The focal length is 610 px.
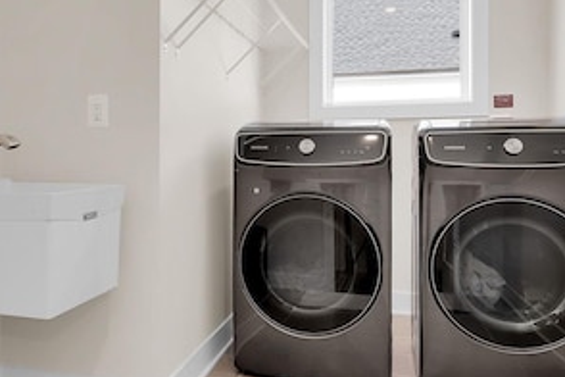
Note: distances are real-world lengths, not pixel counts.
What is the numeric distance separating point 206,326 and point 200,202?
52 cm

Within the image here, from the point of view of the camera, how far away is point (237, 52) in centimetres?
293

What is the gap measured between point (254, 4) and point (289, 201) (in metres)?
0.98

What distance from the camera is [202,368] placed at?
8.07 feet

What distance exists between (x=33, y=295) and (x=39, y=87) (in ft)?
2.64

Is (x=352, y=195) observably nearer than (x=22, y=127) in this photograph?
No

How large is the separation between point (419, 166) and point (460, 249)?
329 millimetres

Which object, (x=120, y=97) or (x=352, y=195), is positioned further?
(x=352, y=195)

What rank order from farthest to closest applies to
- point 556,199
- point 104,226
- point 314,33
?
point 314,33
point 556,199
point 104,226

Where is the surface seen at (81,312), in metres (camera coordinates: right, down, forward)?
(-0.69, 0.42, 2.04)

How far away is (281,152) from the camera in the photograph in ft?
7.89

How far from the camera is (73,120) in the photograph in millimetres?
1996

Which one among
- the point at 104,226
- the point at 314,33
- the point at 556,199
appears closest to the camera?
the point at 104,226

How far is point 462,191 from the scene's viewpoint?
2.38 meters

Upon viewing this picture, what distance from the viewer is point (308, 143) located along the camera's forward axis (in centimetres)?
239

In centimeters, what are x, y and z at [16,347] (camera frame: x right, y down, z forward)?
(-94, 57, 208)

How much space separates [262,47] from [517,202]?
1.62m

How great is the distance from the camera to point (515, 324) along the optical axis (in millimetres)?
2400

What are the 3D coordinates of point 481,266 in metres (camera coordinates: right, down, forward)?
(0.69, 0.27, 2.42)

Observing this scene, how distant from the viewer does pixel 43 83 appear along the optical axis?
6.59ft

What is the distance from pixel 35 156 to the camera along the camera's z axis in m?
2.03

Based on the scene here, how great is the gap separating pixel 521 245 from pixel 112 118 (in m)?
1.51

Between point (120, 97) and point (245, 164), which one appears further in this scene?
point (245, 164)
